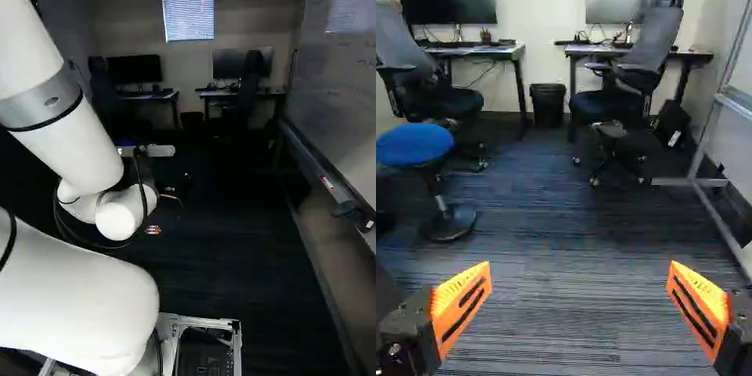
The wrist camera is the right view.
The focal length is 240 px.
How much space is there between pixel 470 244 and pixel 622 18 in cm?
231.8

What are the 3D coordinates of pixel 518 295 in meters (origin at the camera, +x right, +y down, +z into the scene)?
(-0.215, 0.502, 1.061)

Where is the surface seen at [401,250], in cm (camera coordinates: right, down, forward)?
(-88.3, 34.4, 128.0)

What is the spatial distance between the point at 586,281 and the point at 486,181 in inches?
45.33

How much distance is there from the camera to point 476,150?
7.305ft

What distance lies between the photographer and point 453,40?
2598 mm

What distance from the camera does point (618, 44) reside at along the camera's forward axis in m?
2.32

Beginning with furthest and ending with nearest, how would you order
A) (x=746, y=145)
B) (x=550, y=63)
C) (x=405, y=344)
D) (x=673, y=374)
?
(x=550, y=63)
(x=746, y=145)
(x=673, y=374)
(x=405, y=344)

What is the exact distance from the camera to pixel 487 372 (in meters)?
0.81

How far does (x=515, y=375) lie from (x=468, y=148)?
6.241ft

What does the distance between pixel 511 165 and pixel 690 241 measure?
148.6 cm

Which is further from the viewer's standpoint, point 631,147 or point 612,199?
point 631,147

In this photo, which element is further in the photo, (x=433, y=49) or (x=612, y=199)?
(x=433, y=49)

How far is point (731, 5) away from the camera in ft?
5.96

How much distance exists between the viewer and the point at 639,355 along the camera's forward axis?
0.84 metres

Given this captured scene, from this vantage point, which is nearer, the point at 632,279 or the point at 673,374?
the point at 673,374

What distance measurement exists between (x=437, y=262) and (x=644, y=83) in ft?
5.09

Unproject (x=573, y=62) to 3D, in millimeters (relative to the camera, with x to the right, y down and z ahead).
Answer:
(98, -1239, 2500)

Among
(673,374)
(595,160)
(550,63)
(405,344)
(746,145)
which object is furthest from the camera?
(550,63)

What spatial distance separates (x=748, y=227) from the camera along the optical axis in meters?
1.36

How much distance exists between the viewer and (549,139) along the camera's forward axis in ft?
8.21

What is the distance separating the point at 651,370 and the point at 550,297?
49.8 cm

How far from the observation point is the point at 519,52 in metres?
2.42
